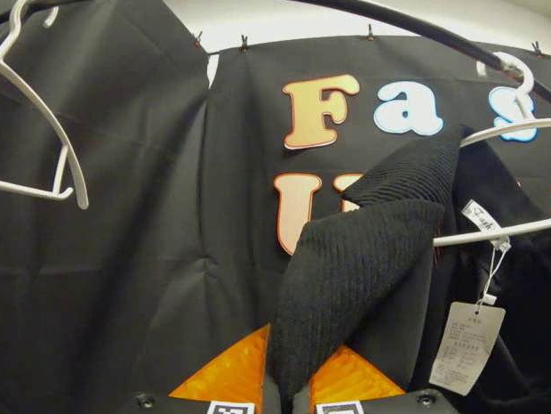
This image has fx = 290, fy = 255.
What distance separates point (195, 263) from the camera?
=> About 96.3 centimeters.
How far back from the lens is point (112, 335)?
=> About 62.6 centimeters.
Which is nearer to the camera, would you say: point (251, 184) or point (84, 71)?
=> Point (84, 71).
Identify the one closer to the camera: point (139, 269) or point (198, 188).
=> Point (139, 269).
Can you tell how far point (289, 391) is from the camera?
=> About 7.8 centimeters.
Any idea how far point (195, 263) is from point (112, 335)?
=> About 42.3 centimeters.
